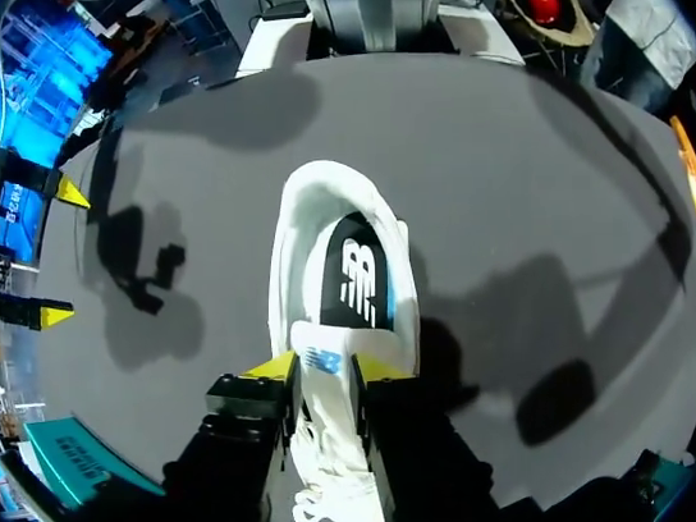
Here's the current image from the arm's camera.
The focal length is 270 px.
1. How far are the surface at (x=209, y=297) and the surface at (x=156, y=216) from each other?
14.2 cm
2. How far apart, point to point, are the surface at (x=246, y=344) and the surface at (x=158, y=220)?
19.9 cm
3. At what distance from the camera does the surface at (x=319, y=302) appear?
15.9 cm
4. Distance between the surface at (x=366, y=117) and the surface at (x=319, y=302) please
20.5 cm
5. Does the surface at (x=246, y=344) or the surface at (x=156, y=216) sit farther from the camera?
the surface at (x=156, y=216)
